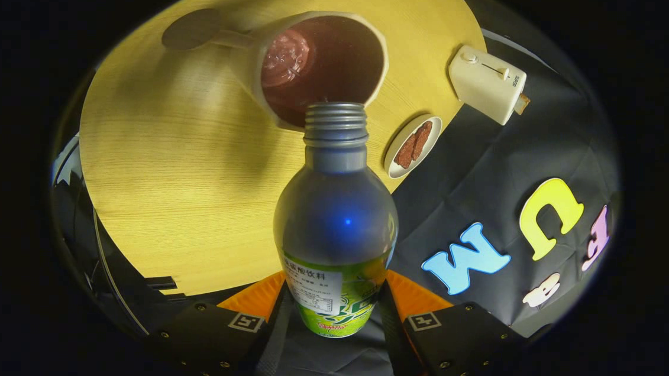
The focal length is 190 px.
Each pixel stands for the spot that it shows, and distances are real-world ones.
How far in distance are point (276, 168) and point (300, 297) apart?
225 millimetres

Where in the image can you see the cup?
(321, 68)

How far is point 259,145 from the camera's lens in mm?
238

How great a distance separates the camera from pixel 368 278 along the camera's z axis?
0.09 m

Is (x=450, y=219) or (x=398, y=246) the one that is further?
(x=398, y=246)

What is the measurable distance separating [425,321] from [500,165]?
0.70m

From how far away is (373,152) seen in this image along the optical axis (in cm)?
39.8

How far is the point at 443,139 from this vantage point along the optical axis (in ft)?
1.97

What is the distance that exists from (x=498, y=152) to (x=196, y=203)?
831 millimetres

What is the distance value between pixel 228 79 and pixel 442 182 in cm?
70.1

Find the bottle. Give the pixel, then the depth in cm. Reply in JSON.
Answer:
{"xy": [336, 221], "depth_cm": 7.5}

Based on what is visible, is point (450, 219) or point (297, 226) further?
point (450, 219)

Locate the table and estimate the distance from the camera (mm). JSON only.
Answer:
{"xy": [178, 197], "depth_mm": 209}

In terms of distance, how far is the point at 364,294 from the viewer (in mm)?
93

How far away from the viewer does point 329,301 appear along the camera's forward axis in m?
0.09

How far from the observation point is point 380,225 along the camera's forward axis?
0.266 feet

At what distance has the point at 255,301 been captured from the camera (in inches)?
3.51

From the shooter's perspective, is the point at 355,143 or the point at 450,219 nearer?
the point at 355,143

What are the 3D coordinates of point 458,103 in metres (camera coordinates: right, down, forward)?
(0.365, -0.293, 0.434)

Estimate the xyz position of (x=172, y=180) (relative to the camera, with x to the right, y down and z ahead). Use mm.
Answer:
(-212, -13, 187)
